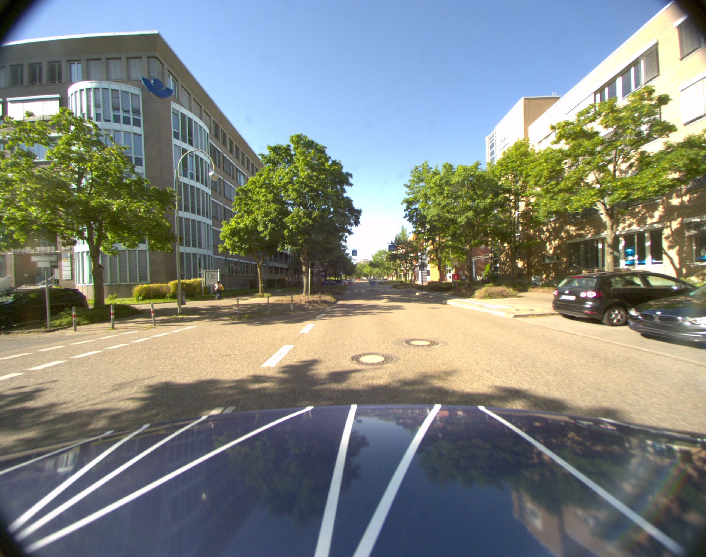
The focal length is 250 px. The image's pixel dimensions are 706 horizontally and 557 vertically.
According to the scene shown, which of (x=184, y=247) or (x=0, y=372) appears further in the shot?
(x=184, y=247)

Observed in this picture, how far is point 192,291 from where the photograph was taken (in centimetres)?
2029

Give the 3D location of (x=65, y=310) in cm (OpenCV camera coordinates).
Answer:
(-1413, 143, 1214)

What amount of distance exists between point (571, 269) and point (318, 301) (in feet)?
70.9

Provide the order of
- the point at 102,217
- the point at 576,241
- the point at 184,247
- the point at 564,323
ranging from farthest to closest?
the point at 184,247 > the point at 576,241 > the point at 102,217 > the point at 564,323

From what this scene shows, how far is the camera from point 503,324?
8924mm

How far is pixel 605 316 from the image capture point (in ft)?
23.5

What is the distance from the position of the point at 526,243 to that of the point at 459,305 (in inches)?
486

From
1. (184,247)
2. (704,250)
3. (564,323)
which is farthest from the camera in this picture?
(184,247)

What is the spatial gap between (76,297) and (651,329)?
72.3 feet

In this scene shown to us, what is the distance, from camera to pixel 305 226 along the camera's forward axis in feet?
50.6

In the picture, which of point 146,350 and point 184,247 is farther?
point 184,247

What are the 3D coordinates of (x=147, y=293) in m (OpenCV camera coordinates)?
(-15.93, 0.97, 19.05)

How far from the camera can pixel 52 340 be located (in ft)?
28.3

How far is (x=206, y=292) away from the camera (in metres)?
22.3

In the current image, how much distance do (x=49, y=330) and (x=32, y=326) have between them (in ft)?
10.9

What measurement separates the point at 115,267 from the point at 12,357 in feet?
66.6

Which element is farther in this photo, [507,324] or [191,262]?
[191,262]

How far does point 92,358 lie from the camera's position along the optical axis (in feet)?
19.3

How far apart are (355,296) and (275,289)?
656 inches

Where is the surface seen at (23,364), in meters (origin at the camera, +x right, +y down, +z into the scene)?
(-7.62, 1.90, 5.71)

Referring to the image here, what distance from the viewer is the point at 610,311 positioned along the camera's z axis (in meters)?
7.18

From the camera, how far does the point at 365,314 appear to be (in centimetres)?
1184
